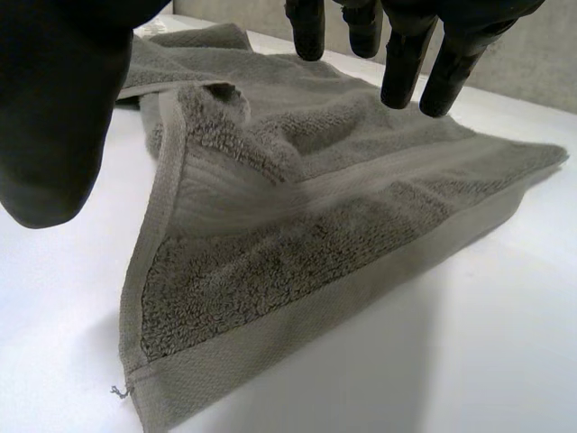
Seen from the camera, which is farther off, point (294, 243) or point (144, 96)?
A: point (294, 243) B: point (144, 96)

B

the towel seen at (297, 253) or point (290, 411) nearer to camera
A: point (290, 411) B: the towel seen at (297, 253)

A

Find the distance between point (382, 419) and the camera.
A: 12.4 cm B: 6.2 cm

A

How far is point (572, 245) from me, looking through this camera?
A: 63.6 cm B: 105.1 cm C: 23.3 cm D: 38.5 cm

C

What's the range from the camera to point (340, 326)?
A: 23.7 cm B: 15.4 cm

B

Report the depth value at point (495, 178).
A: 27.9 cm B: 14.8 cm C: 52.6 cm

A

